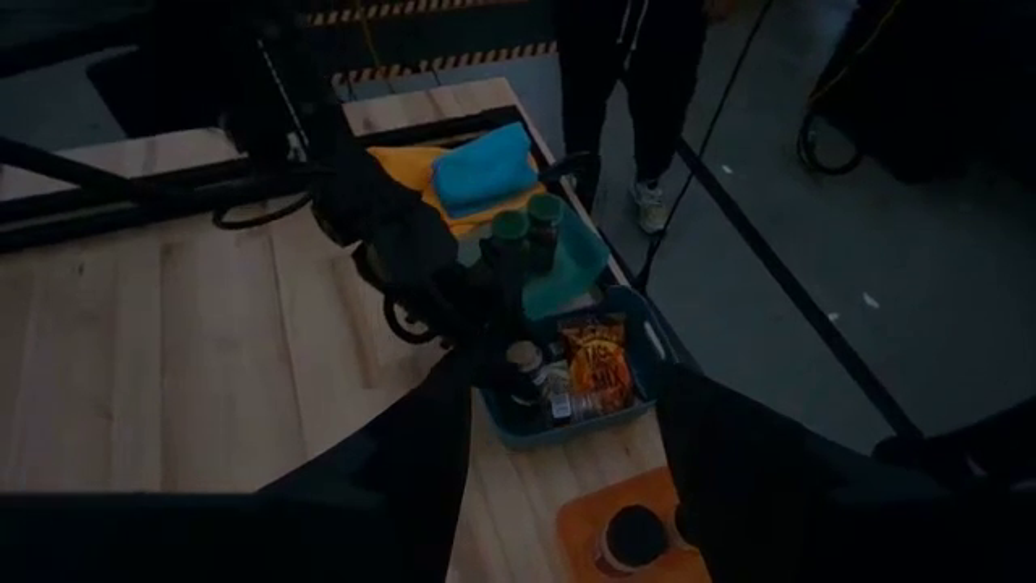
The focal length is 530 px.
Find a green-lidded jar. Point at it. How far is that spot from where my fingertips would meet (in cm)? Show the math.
Where the fingertips would meet: at (573, 384), depth ~ 10.9 cm
Green-lidded jar: at (544, 208), depth ~ 63.1 cm
Ahead = object depth - fingertip depth = 63.1 - 10.9 = 52.2 cm
Right of the fingertips ~ 1.7 cm
Down from the fingertips ~ -12.2 cm
Straight-line distance = sqrt(ahead**2 + right**2 + down**2) = sqrt(52.2**2 + 1.7**2 + (-12.2)**2) = 53.6 cm
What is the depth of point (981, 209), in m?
2.086
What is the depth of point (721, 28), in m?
2.738
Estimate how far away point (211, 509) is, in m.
0.035
